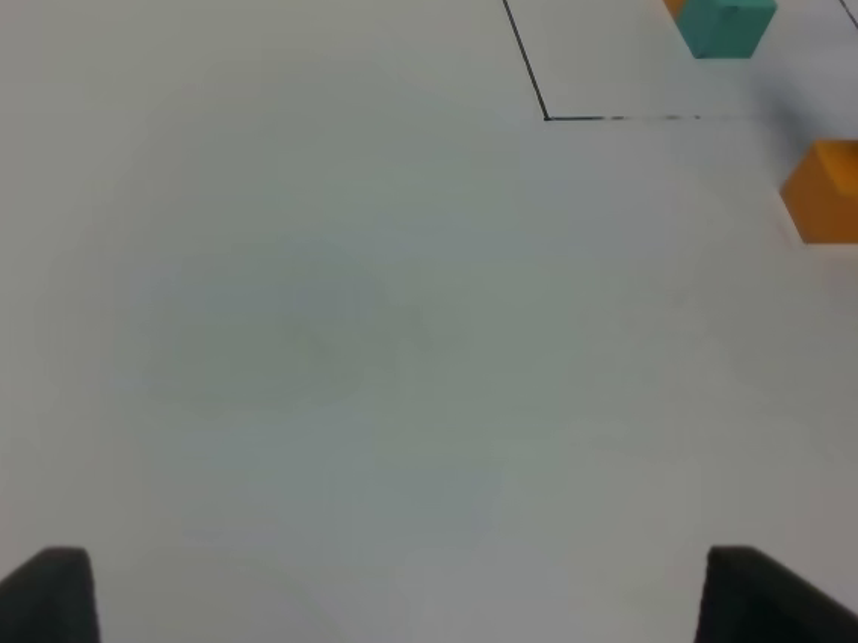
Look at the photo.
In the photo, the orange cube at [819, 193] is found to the right of the gripper.
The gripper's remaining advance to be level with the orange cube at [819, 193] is 373 millimetres.
